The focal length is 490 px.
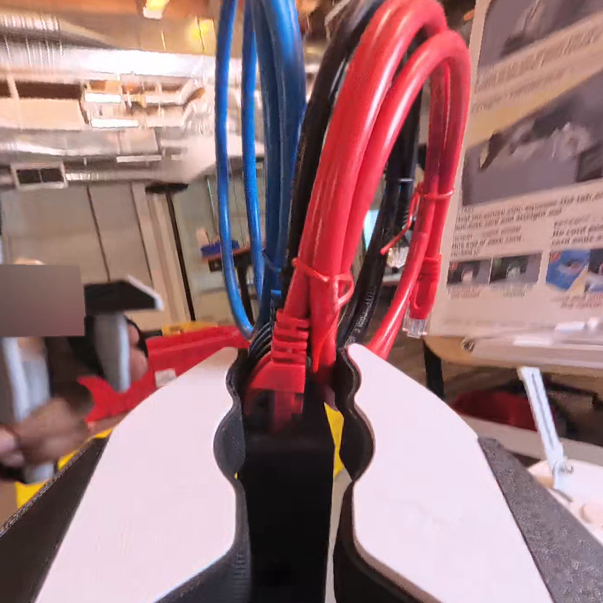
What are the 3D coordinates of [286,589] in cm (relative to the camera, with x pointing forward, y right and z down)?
(11.5, -0.4, 7.5)

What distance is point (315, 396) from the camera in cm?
12.3

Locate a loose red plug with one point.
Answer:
(420, 300)

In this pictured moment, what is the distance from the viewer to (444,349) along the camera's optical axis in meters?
0.44

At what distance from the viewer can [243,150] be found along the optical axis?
0.22m

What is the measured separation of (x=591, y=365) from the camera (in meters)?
0.33

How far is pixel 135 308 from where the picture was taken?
0.22 meters

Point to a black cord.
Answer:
(342,43)

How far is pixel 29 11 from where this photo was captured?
3368 mm

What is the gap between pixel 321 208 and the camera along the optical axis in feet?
0.35

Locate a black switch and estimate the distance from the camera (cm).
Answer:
(285, 506), 11.2 cm

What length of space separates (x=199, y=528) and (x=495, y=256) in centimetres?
39.2

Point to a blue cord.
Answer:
(267, 56)

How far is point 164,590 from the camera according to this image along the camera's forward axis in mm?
60

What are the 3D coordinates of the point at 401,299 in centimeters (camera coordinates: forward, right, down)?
(16.1, 3.3, 0.1)
